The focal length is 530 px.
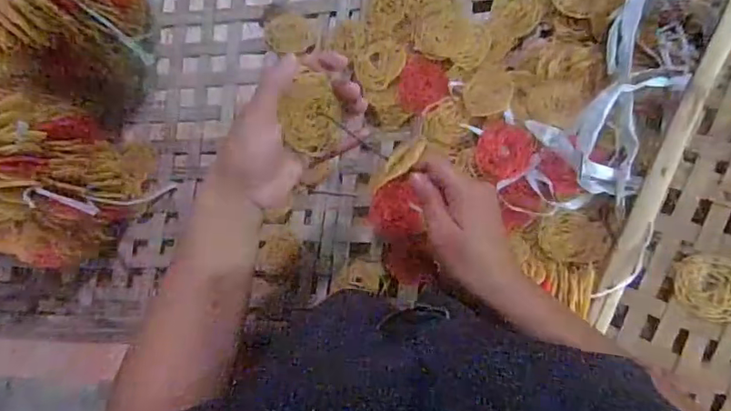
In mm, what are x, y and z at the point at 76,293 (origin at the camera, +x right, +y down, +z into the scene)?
(-363, 110, 659)

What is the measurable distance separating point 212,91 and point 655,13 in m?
0.552

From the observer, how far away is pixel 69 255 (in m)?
0.634

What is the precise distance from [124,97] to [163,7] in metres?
0.140

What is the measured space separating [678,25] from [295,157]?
1.577 ft

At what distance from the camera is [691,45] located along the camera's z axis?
0.601 m

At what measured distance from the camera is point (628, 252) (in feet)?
1.833

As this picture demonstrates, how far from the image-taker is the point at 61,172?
1.870 ft

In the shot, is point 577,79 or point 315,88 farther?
point 577,79

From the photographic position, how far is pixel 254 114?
405 mm

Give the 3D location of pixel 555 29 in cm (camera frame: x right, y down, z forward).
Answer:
(22.5, -20.9, 62.9)

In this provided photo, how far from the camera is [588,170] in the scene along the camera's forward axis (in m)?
0.555

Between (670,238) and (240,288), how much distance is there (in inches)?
17.22

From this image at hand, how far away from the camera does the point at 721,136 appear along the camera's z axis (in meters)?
0.534

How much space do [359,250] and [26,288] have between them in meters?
0.436

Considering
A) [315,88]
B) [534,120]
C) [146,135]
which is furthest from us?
[146,135]

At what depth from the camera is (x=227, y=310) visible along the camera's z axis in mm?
426

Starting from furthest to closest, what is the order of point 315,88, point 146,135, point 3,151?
point 146,135 > point 3,151 > point 315,88

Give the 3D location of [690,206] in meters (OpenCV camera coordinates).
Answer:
(0.334, 0.001, 0.544)

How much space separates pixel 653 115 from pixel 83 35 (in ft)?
2.132

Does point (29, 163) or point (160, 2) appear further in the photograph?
point (160, 2)

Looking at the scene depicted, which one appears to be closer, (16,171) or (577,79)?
(16,171)

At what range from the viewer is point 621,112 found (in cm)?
56.9
